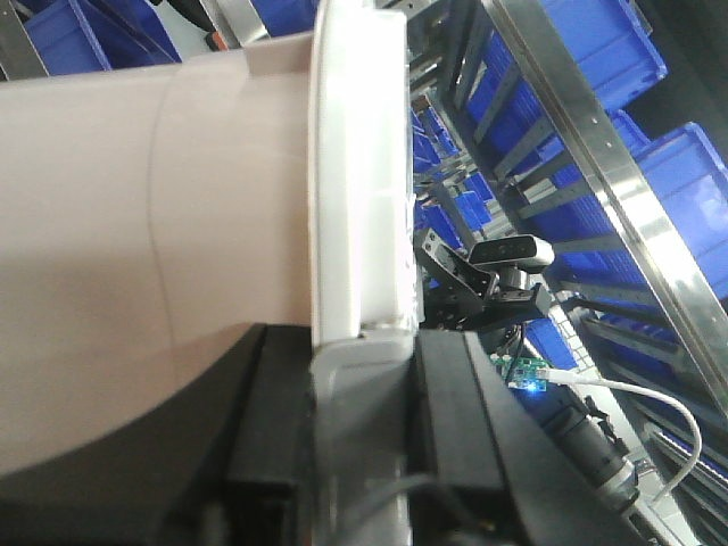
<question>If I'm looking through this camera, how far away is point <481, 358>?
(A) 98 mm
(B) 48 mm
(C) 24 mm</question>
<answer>(A) 98 mm</answer>
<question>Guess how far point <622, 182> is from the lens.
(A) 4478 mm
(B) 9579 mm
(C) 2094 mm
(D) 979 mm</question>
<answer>(D) 979 mm</answer>
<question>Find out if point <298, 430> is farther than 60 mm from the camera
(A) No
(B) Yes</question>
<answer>(B) Yes</answer>
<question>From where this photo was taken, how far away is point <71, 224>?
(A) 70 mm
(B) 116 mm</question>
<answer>(B) 116 mm</answer>
